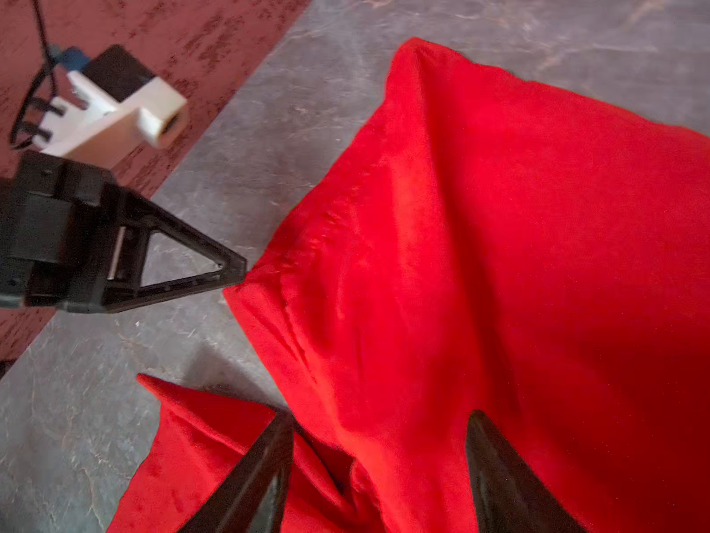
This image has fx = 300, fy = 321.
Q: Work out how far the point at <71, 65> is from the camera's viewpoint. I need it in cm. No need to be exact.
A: Roughly 18 centimeters.
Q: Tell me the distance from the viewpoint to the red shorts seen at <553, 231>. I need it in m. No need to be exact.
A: Roughly 0.17 meters.
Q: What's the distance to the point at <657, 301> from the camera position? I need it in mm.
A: Roughly 140 millimeters.
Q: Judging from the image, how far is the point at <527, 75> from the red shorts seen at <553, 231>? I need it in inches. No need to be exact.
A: Roughly 6 inches.
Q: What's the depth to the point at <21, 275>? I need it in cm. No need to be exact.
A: Roughly 14 centimeters.
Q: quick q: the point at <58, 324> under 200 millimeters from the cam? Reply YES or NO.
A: NO.
